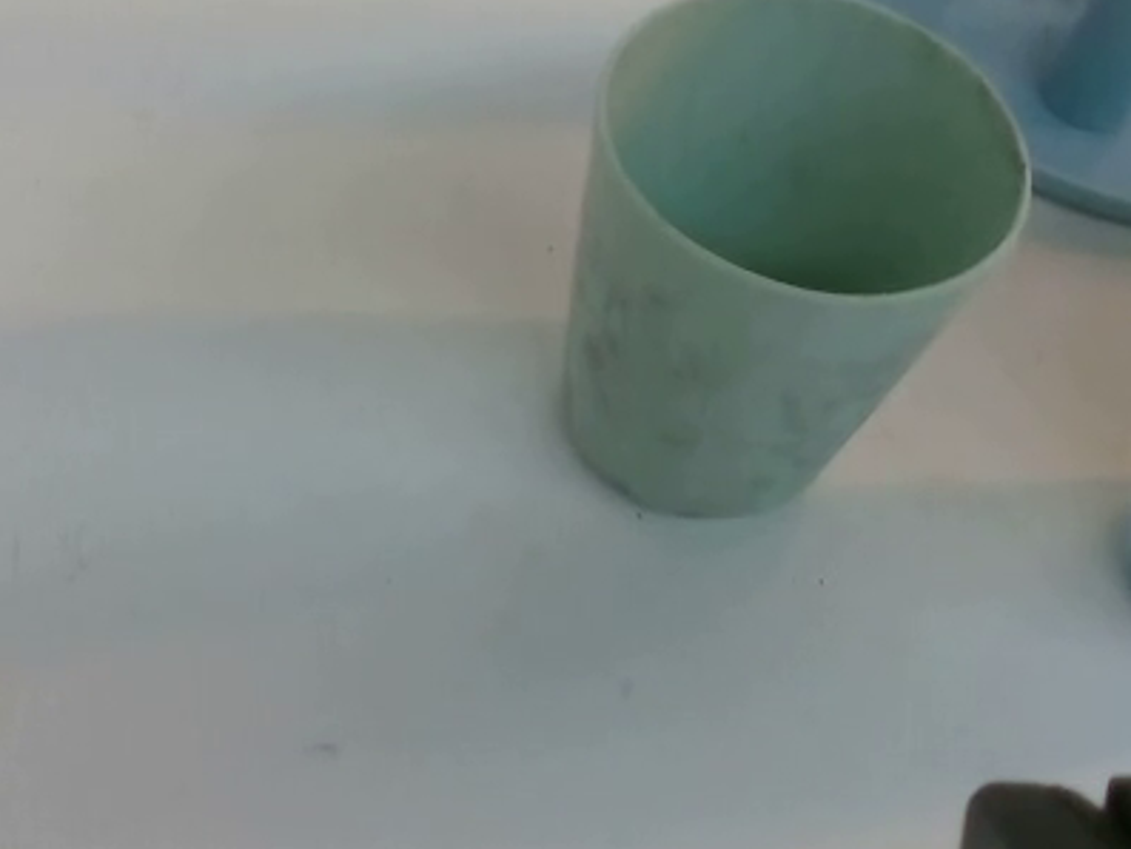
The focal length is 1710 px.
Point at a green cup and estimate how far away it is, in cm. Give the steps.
Position in the image: (784, 257)
Endpoints: (567, 436), (920, 29)
Size in pixels = sqrt((920 - 567)^2 + (436 - 29)^2) = 539 px
Actual size: about 10.8 cm
Depth = focal length * actual size / size in pixels = 1710 * 10.8 / 539 = 34.3 cm
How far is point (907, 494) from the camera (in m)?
0.382
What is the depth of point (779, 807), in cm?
33.2
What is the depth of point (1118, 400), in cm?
40.7
